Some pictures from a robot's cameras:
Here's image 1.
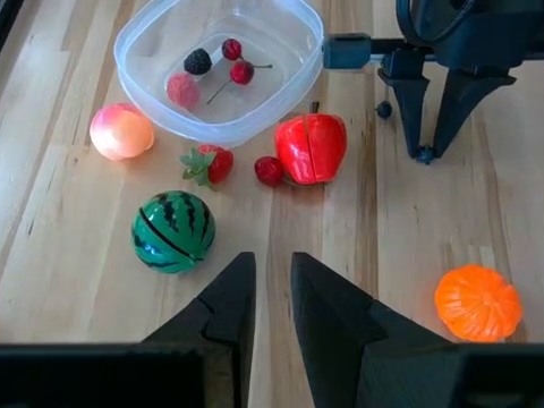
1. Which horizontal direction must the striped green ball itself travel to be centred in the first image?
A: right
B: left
A
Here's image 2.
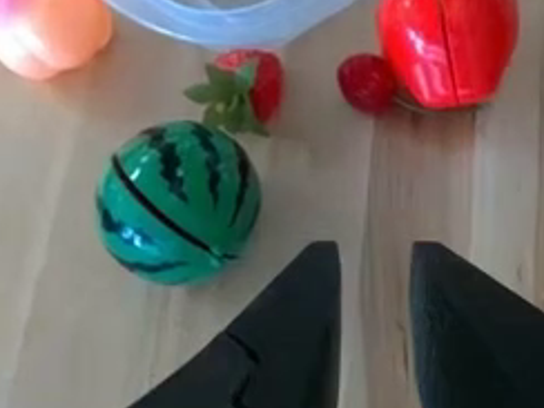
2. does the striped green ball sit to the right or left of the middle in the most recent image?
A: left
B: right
A
